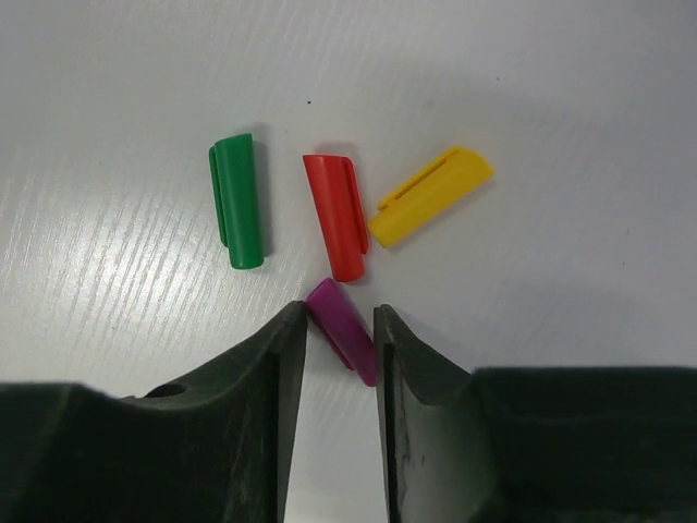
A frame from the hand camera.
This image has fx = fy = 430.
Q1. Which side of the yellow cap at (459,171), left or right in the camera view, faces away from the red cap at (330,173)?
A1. right

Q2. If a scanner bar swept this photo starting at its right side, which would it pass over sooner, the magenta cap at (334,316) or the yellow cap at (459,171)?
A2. the yellow cap

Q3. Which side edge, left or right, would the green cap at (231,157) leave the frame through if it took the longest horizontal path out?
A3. right

